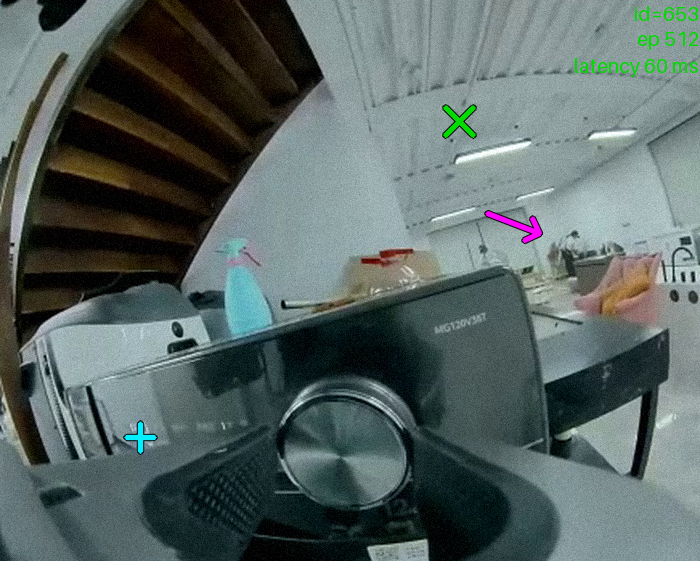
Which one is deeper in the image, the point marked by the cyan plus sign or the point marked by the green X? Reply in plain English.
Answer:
My answer is the point marked by the green X.
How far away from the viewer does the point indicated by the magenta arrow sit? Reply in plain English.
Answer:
4.4 m from the camera.
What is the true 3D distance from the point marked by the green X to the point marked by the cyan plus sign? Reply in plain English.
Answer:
approx 3.8 m
